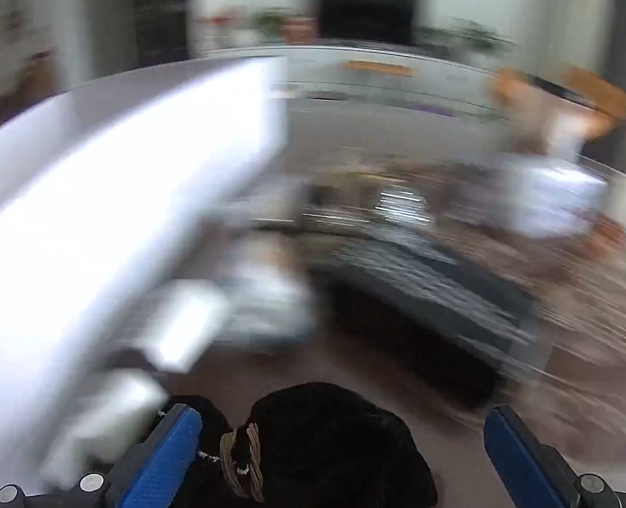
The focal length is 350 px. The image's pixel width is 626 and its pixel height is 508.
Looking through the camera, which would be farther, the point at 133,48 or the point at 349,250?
the point at 133,48

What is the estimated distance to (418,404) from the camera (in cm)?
13.3

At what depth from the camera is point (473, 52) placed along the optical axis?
224.4 cm

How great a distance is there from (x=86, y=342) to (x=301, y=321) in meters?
0.099

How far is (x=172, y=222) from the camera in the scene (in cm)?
19.3

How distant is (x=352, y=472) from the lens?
87 mm

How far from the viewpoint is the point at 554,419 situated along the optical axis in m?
0.120

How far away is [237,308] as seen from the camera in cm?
14.1

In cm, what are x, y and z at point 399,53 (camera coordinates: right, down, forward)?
(62.3, -159.8, 236.3)

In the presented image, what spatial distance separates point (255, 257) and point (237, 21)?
3.211 meters

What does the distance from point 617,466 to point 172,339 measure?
0.666 feet

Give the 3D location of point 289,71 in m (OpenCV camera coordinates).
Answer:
(-0.214, -1.508, 2.590)

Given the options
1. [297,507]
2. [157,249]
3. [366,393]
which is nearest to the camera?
[297,507]

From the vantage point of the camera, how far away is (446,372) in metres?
0.135

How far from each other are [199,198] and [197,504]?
0.584ft

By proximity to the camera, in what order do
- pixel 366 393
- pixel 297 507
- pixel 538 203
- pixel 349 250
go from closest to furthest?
pixel 297 507 → pixel 366 393 → pixel 349 250 → pixel 538 203

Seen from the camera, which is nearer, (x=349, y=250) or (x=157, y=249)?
(x=349, y=250)

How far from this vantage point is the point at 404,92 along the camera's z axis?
8.130ft

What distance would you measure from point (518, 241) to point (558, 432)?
15.2 cm

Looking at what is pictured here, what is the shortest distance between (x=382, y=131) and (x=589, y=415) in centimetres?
36.2

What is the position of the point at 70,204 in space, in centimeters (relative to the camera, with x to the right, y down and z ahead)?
(-9.5, -2.3, 11.3)

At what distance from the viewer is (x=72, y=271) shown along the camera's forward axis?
12.0cm
